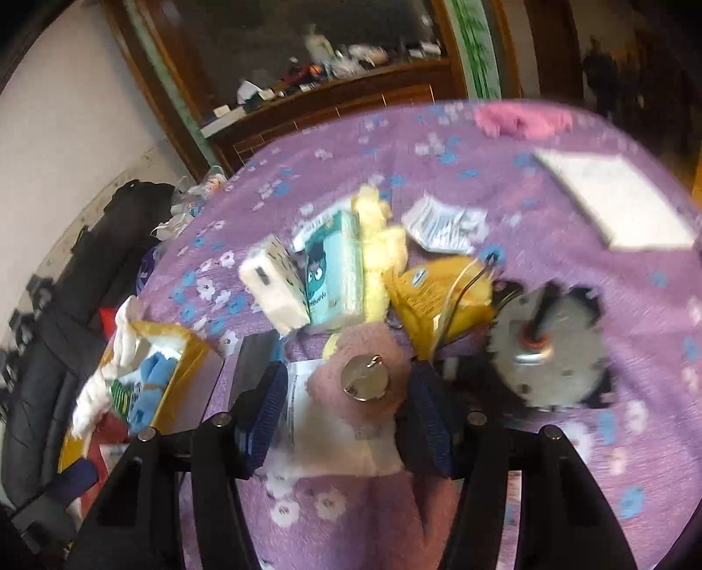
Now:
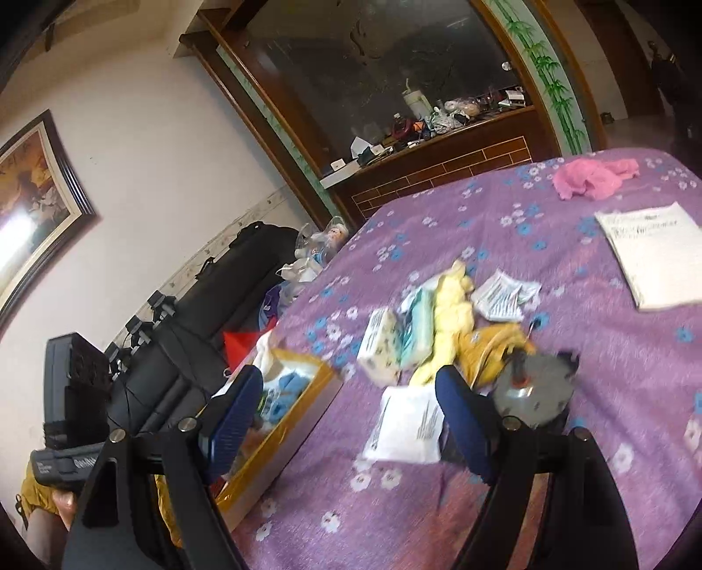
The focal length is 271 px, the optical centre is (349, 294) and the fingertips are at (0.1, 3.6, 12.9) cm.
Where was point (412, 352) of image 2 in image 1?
[331, 306]
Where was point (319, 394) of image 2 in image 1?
[193, 381]
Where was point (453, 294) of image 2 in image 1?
[373, 220]
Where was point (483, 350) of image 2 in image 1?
[444, 297]
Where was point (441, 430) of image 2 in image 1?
[395, 423]
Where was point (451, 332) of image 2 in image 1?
[379, 270]
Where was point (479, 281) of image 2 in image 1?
[398, 208]
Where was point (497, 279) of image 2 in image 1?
[426, 204]
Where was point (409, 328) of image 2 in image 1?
[318, 270]
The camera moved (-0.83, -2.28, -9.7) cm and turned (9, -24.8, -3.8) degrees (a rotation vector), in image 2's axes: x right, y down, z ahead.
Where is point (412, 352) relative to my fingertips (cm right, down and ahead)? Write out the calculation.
Same point in image 1: (331, 306)
Lens distortion: too large to triangulate
Depth ≈ 25.1 cm
Right of the camera ≈ 6.1 cm
Down from the camera ≈ 5.6 cm
From the fingertips = (right, down, depth) − fingertips = (6.1, 5.6, 25.1) − (0.1, 3.6, 12.9) = (6.0, 2.0, 12.2) cm
Would closing now pinch that exact spot? no
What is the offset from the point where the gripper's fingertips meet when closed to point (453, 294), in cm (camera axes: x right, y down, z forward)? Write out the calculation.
Same point in image 1: (373, 220)
Lens distortion: too large to triangulate
Depth ≈ 27.6 cm
Right of the camera ≈ 11.2 cm
Down from the camera ≈ 0.0 cm
From the fingertips = (right, down, depth) − fingertips = (11.2, 0.0, 27.6) − (0.1, 3.6, 12.9) = (11.1, -3.6, 14.7) cm
Would closing now pinch that exact spot? no
